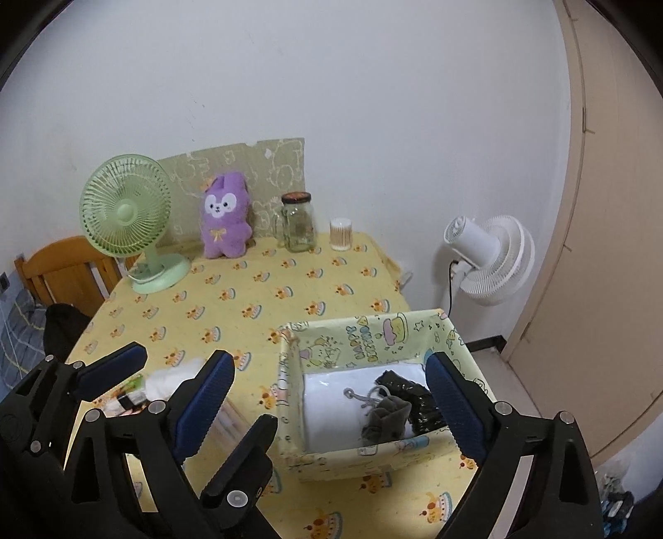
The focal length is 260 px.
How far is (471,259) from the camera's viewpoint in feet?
2.135

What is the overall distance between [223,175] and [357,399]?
61.8cm

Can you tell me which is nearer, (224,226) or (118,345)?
(118,345)

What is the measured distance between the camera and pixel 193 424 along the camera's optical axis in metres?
0.068

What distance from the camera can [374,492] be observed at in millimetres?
200

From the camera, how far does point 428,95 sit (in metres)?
0.538

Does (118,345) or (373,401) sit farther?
(118,345)

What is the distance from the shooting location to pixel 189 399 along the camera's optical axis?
7.3cm

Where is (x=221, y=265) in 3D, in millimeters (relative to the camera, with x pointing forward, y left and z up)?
(594, 266, 45)

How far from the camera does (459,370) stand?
0.239 meters

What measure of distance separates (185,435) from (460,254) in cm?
74.5

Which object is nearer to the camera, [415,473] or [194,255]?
[415,473]

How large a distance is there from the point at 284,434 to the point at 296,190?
623 millimetres

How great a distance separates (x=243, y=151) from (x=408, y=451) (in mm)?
706

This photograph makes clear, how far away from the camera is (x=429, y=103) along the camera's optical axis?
1.807ft

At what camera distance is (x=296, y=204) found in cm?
57.7

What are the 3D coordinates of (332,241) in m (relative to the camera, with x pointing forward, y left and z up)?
(0.653, -0.009, 0.110)

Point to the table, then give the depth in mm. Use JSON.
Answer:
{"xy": [290, 290], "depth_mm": 505}

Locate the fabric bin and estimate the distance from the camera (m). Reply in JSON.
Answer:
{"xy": [373, 336], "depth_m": 0.298}
